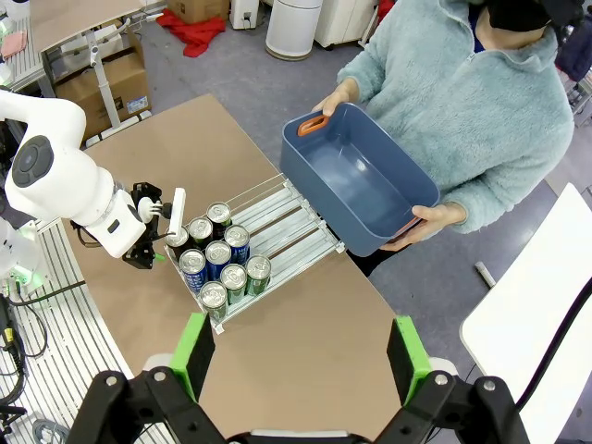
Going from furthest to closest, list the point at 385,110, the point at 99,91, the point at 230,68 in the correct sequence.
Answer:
1. the point at 230,68
2. the point at 99,91
3. the point at 385,110

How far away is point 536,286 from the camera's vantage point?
92.5 centimetres

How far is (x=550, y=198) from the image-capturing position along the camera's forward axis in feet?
8.18

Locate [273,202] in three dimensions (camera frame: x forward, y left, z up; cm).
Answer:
(87.4, 5.6, 7.0)

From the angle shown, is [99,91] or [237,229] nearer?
[237,229]

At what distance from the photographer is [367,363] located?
2.379 feet

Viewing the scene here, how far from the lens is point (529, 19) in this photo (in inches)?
13.98

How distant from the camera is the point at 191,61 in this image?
236.8cm

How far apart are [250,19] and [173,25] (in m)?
0.71

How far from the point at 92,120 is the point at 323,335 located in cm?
192.6

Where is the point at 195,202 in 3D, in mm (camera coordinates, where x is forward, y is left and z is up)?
(842, 259, 69)

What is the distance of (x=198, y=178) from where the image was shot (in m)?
0.88

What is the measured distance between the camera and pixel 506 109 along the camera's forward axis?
19.39 inches

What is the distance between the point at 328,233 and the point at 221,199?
11.63 inches

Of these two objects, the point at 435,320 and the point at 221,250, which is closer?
the point at 221,250

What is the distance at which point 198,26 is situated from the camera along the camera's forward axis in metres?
2.49

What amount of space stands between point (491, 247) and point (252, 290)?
6.660 ft

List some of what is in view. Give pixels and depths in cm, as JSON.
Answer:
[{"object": "dispenser", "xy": [277, 217], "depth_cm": 85.8}, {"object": "bin", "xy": [356, 180], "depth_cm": 70.4}]
